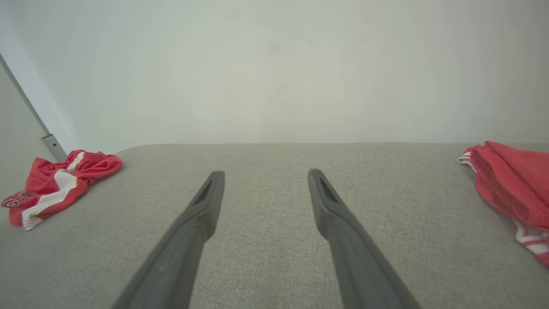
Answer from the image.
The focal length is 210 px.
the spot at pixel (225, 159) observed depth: 39.2 cm
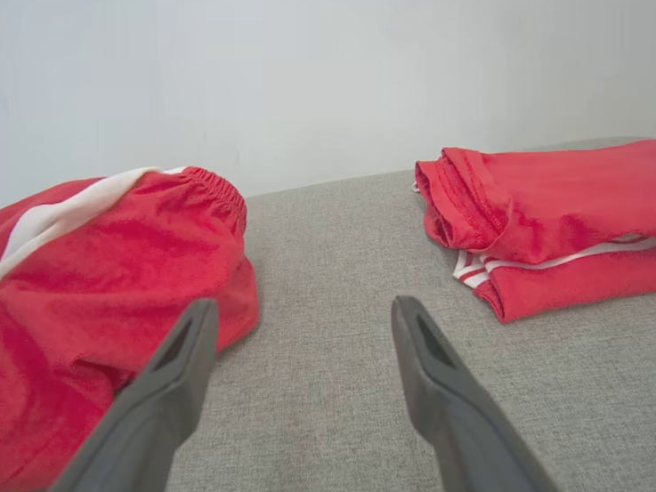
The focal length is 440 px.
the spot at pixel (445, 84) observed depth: 56.0 cm
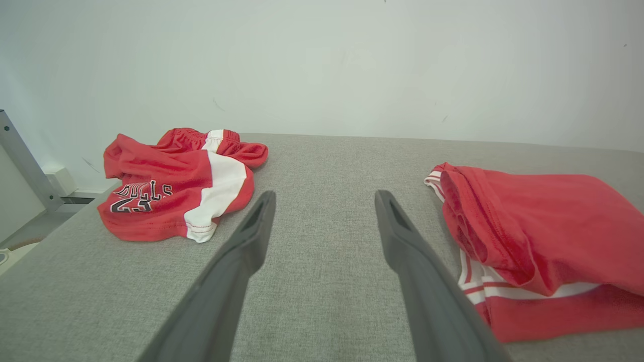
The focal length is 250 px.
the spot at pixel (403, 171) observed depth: 34.2 cm
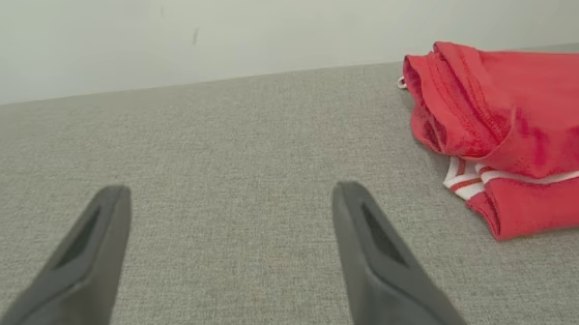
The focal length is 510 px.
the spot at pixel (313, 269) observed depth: 23.2 cm
